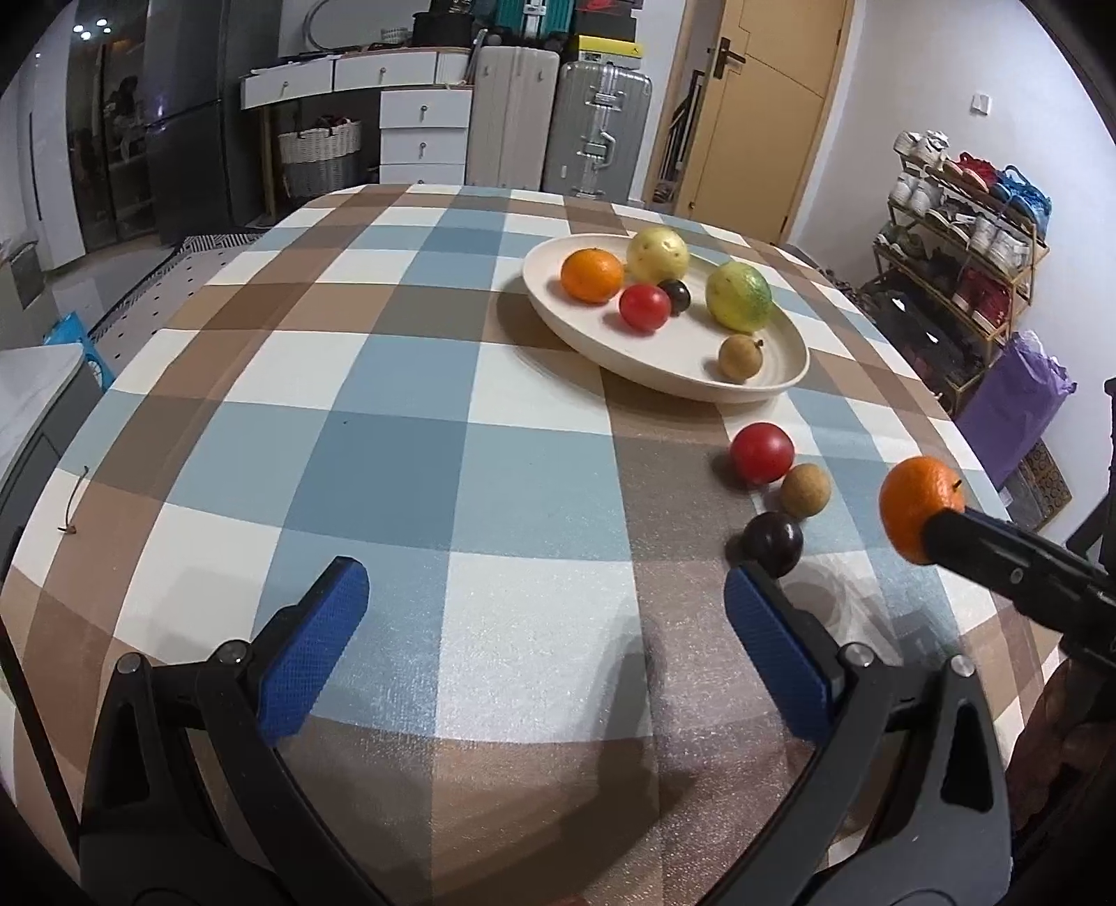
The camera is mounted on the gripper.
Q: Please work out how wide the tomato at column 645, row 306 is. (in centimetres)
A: The tomato at column 645, row 306: about 3.0 cm.
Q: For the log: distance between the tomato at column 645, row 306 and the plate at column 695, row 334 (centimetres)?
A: It comes to 5.2 cm.
